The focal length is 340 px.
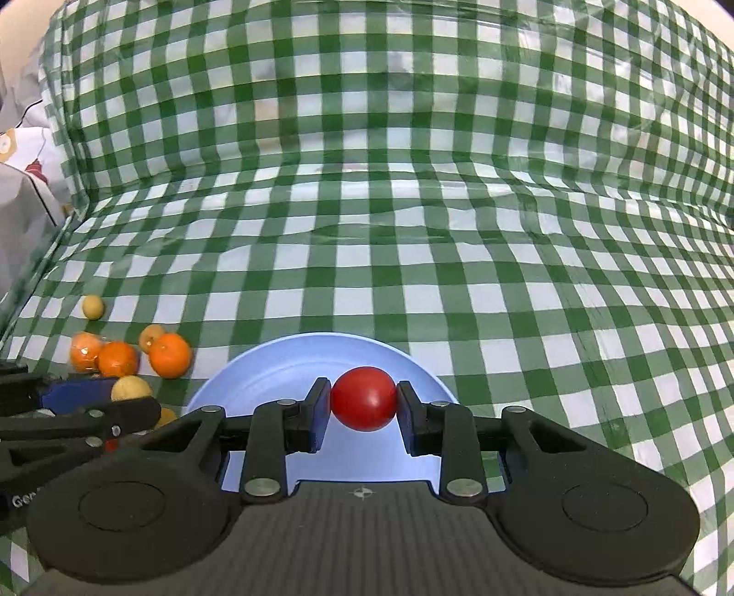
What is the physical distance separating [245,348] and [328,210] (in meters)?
0.19

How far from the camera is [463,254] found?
334mm

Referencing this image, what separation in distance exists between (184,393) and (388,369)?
16.6 centimetres

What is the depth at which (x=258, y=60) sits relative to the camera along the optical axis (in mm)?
350

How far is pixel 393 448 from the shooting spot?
21.4 cm

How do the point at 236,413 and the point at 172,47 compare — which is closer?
the point at 236,413

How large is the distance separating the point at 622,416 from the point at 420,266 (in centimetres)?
23.6

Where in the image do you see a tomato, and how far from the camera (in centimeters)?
(365,398), 13.2 centimeters

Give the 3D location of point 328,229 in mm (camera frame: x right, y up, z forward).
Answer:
(-37, 81, 355)

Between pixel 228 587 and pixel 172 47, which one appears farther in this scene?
pixel 172 47

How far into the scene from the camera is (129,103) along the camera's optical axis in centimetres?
35.4

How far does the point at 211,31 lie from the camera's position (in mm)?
310

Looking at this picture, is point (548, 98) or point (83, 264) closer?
point (83, 264)

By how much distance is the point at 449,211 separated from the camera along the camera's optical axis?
374 millimetres

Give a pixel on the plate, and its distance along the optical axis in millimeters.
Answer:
[275, 367], 244 millimeters

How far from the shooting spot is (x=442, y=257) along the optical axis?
0.33 m

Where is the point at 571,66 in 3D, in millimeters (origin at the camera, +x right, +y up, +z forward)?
(304, 351, 337)

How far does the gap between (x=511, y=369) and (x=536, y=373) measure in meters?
0.02

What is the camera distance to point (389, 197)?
0.39m
